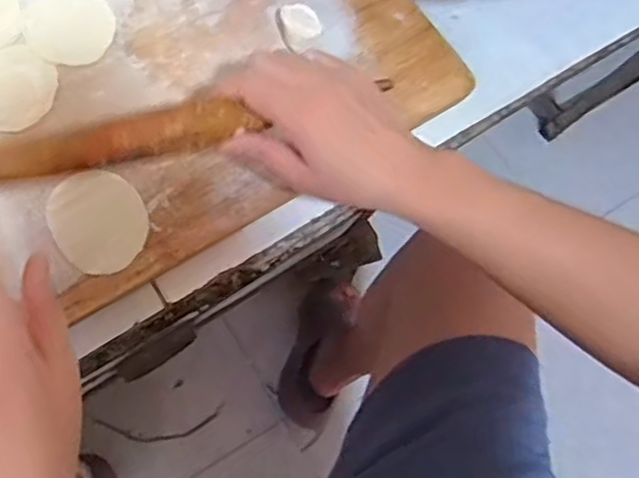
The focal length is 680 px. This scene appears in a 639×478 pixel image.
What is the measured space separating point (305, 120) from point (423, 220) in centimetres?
8.9

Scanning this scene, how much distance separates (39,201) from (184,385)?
733mm

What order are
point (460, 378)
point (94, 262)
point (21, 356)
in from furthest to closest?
point (460, 378)
point (94, 262)
point (21, 356)

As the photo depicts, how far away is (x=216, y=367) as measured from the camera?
1112mm

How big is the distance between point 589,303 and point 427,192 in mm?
102

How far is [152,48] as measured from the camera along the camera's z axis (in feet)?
1.51

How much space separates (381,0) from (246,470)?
823 mm

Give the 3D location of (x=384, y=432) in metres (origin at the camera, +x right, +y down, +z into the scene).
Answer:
(0.049, 0.166, 0.637)

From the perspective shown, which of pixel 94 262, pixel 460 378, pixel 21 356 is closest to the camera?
pixel 21 356

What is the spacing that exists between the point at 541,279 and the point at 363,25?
0.706 ft

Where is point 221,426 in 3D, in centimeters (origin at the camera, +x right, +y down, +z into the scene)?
(-16.5, 29.7, 110.7)

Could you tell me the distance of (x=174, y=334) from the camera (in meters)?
0.83

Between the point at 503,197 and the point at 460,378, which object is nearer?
the point at 503,197

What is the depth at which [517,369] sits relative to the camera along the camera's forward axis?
2.099 ft

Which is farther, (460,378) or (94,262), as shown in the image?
(460,378)

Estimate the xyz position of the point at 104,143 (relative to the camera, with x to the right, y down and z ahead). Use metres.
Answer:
(-0.118, -0.052, 0.352)

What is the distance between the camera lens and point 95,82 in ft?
1.44

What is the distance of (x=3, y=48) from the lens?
435 millimetres

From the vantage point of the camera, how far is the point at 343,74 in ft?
1.34

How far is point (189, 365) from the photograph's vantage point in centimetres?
110.3

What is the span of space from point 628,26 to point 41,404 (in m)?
0.53

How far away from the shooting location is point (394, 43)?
0.50 m
